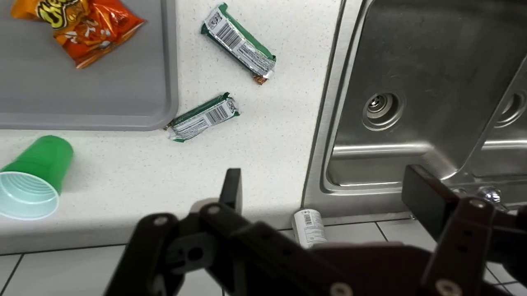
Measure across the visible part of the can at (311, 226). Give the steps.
Real span ≈ 6.7 cm
Endpoints: (293, 231), (322, 224)
Span in pixels = √((322 - 293)² + (231 - 224)²) = 30 px
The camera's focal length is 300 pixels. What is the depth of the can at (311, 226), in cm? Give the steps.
Depth = focal length × real span / span in pixels = 300 × 6.7 / 30 = 67.0 cm
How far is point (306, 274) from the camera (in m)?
0.074
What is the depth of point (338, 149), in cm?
77.2
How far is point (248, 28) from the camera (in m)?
0.460
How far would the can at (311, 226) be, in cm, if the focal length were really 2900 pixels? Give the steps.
Depth = focal length × real span / span in pixels = 2900 × 6.7 / 30 = 647.7 cm
